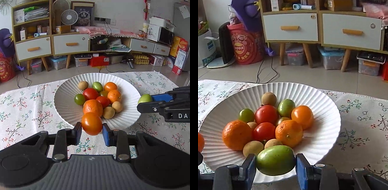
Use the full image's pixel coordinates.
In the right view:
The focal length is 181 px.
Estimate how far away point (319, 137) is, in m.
0.229
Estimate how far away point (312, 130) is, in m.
0.249
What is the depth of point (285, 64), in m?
1.261
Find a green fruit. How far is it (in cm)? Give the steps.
Pixel: (276, 160)
Edge pixels: (272, 145), (278, 175)
Size in the image = √((278 - 272)² + (175 - 145)²) = 31 px
Real size ≈ 2.4 cm
Depth = focal length · real size / size in the image = 181 · 2.4 / 31 = 14.0 cm
